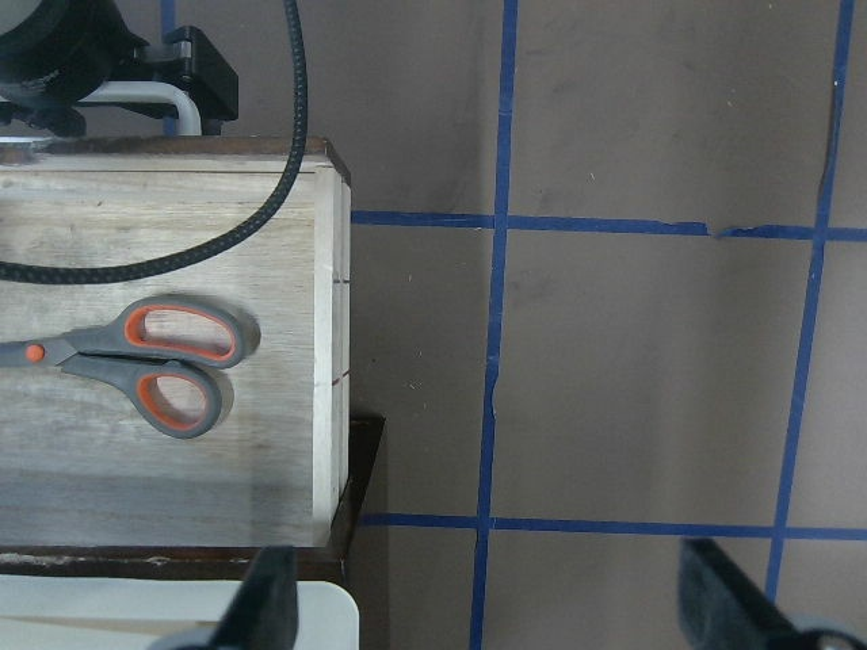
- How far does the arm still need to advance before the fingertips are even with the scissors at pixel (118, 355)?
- Along the tool axis, the scissors at pixel (118, 355) sits beyond the tool tip by 19.7 cm.
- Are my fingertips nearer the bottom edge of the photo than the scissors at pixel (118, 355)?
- Yes.
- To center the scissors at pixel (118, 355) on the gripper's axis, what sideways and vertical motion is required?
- The in-plane displacement from the gripper axis to the scissors at pixel (118, 355) amounts to 19.4 cm to the left and 2.1 cm up.
